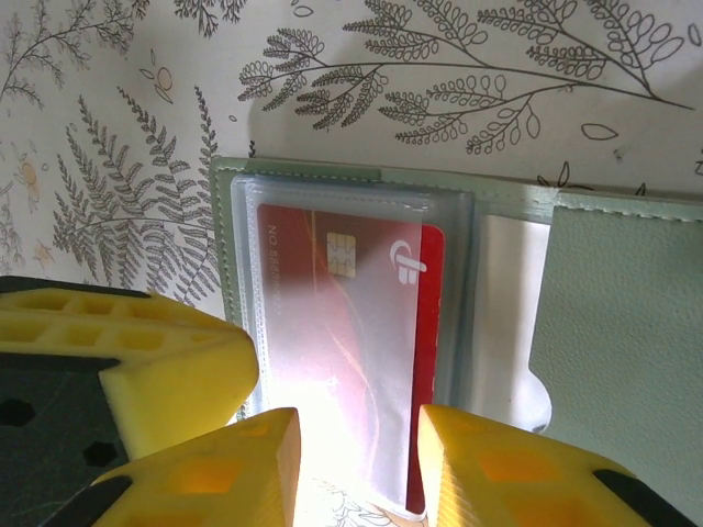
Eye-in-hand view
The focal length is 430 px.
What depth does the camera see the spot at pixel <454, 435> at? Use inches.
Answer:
Somewhere near 2.9 in.
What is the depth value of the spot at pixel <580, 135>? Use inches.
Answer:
Somewhere near 3.4 in.
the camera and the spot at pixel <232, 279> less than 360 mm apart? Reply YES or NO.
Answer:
YES
